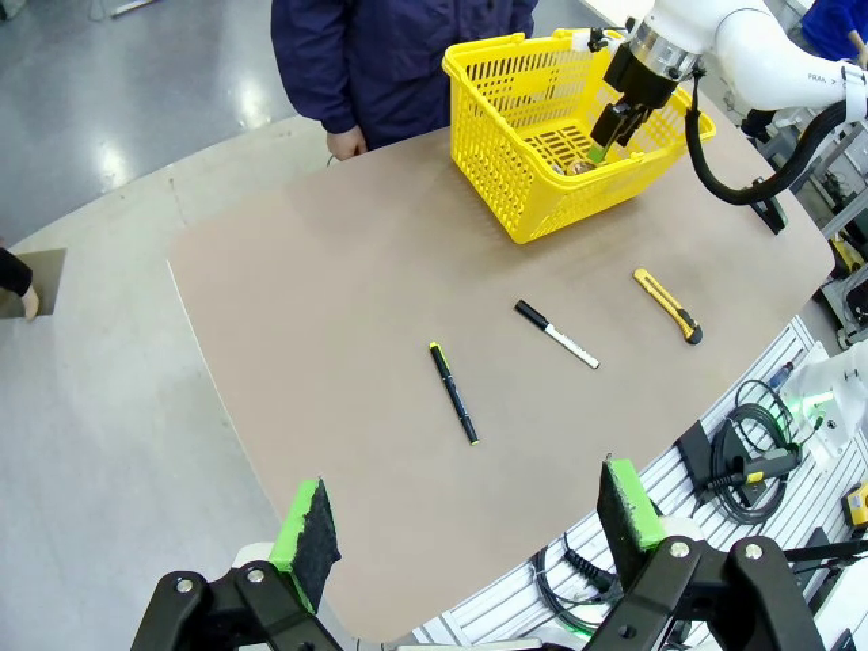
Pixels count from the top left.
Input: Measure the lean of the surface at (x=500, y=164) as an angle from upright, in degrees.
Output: 9°
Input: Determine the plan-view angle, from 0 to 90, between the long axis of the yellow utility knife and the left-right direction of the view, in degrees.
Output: 52°
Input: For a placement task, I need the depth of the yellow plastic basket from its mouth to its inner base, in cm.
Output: 18.3 cm
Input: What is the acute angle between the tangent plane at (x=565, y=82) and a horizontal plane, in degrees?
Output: 84°
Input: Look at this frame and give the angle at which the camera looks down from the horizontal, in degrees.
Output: 65°
